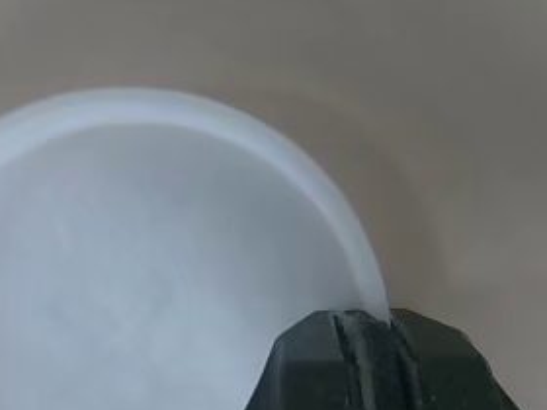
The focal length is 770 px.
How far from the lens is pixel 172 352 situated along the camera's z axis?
0.099m

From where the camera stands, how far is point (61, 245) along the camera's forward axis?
0.098m

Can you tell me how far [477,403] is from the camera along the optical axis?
66 millimetres

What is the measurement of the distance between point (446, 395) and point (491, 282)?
0.034 m

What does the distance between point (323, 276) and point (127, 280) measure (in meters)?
0.025

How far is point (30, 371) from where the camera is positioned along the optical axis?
9.9 cm

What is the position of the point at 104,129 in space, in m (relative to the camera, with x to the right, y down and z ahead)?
(-0.021, -0.009, 0.098)

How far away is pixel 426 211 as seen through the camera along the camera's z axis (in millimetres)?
98

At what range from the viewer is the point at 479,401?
6.6 centimetres

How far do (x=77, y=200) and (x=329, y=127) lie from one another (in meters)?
0.033

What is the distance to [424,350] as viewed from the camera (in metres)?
0.075

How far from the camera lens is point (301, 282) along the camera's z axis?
9.7cm

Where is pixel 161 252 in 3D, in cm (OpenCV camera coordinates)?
(-1.4, 0.6, 9.8)

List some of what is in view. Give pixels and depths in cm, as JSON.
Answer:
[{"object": "white lid", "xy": [65, 362], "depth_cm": 10.0}]
